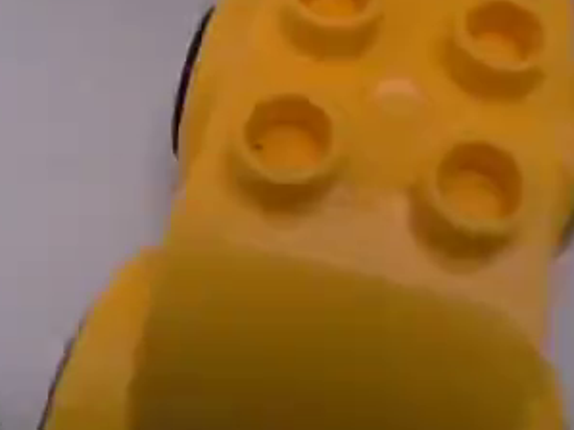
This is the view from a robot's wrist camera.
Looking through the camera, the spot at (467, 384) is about 0.068 m away.
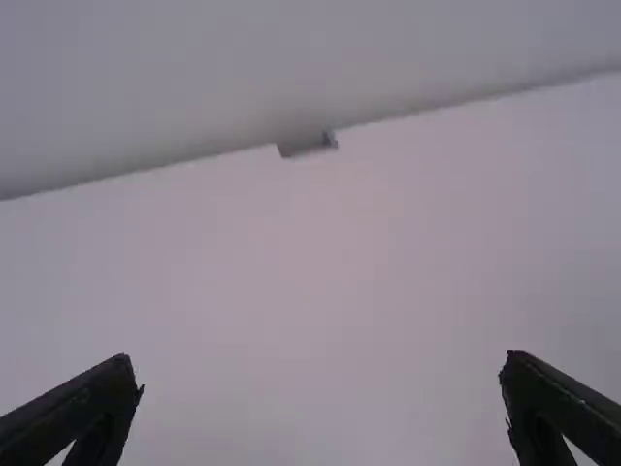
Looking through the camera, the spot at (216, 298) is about 0.307 m away.
